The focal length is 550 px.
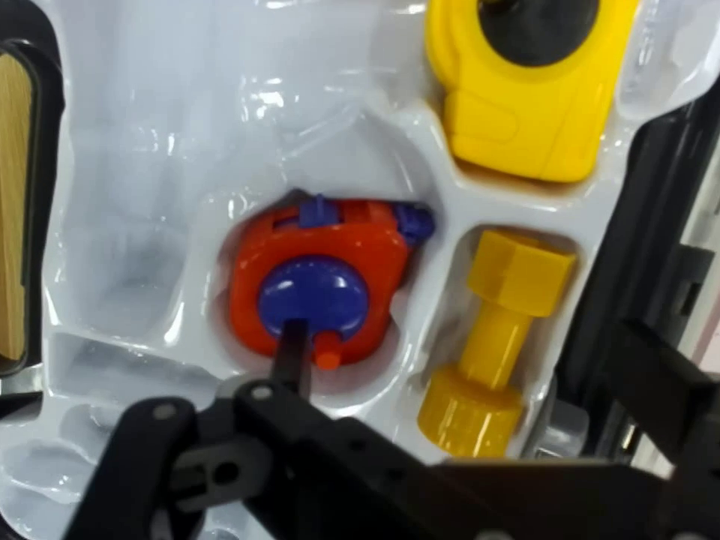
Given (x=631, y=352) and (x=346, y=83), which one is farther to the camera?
(x=346, y=83)

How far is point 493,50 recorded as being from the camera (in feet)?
0.43

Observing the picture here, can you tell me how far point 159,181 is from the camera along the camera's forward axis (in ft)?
0.62

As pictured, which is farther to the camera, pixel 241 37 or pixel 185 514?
pixel 241 37

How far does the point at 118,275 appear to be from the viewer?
0.595ft

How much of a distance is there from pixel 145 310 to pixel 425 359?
0.299ft

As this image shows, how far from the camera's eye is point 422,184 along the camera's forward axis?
0.15 meters

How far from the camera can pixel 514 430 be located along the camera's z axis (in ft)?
0.52

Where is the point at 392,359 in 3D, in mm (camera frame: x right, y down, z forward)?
(10, 27, 164)

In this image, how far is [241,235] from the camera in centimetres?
16.6

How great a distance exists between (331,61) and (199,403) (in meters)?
0.12

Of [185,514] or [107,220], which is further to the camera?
[107,220]

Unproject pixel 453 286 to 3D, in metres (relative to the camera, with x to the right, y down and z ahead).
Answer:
(0.027, 0.005, 0.157)

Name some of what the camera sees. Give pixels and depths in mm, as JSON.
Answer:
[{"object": "red tape measure", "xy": [322, 280], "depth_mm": 159}, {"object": "yellow bolt", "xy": [497, 343], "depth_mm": 151}]

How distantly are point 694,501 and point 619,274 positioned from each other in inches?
3.49

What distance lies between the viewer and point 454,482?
84 mm

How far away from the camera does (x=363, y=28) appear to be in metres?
0.17

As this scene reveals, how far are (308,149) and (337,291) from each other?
0.04 meters
